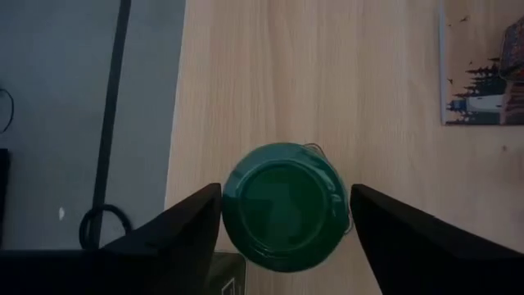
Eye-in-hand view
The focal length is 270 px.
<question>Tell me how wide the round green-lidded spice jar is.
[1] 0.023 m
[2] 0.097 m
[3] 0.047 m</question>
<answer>3</answer>
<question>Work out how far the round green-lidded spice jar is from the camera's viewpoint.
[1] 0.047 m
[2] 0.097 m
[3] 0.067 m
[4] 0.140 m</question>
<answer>2</answer>
